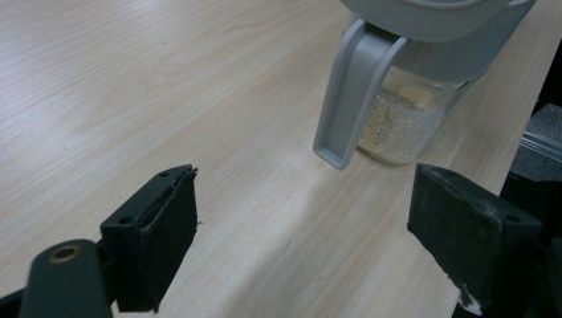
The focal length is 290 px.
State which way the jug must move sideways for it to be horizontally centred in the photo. Left.
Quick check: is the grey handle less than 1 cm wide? No.
